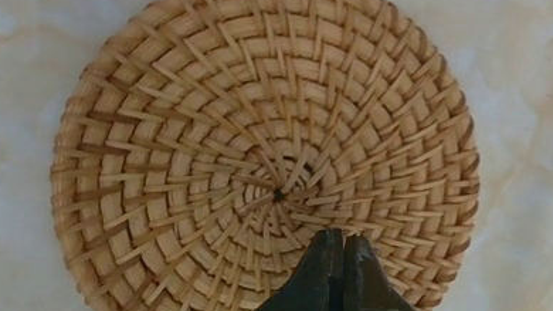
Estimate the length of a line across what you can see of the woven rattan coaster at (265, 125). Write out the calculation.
Actual size ≈ 10.5 cm
Edge pixels: (53, 188), (469, 117)
Size in the image = √((469 − 53)² + (188 − 117)²) = 422 px
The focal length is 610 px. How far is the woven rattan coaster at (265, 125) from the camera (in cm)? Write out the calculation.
Distance = focal length × actual size / size in the image = 610 × 10.5 / 422 = 15.2 cm
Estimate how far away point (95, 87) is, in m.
0.14
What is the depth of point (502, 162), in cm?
17.6
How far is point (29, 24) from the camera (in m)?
0.14
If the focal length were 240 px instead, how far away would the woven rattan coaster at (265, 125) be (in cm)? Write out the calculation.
Distance = focal length × actual size / size in the image = 240 × 10.5 / 422 = 6.0 cm
